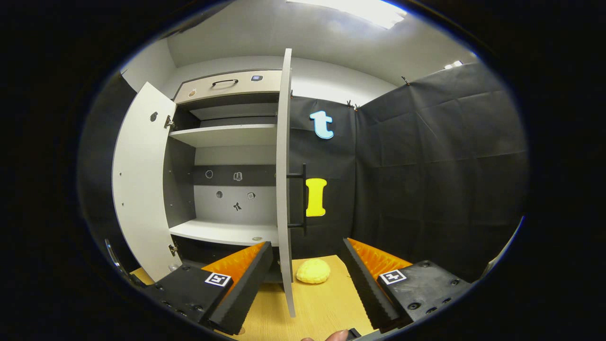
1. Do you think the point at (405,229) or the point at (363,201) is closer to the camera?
The point at (405,229), it seems.
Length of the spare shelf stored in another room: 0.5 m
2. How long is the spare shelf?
The spare shelf is 0.5 m long.
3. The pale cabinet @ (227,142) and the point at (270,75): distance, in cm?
They're about 39.8cm apart.
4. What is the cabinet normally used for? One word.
Storage
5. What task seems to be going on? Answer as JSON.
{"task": "opening or closing a cabinet"}
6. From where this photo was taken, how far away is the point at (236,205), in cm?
70.3cm from the camera.
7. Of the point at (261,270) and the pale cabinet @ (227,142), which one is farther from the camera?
The pale cabinet @ (227,142) is farther.
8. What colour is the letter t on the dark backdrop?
Light blue
